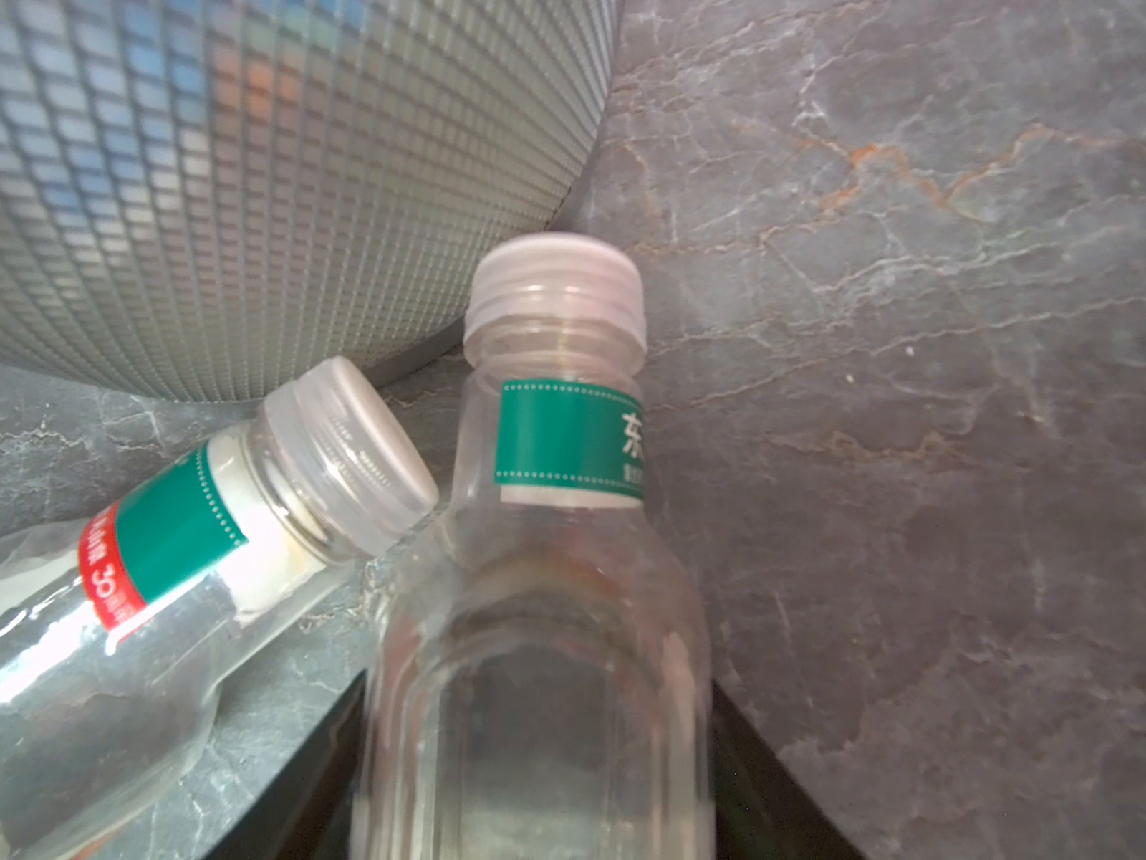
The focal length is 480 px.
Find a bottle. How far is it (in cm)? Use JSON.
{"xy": [36, 658], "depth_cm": 8.3}
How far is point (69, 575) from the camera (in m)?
0.086
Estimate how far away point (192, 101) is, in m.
0.057
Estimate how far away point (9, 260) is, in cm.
6.5
